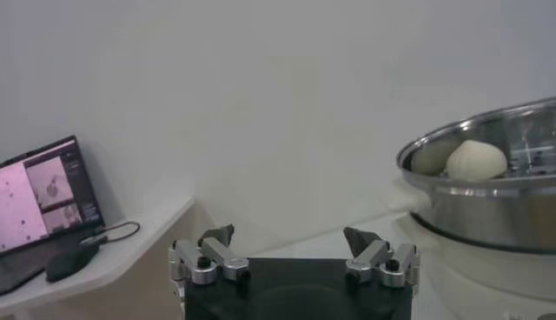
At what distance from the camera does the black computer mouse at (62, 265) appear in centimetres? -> 48.5cm.
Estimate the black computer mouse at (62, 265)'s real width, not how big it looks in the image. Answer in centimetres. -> 3.7cm.
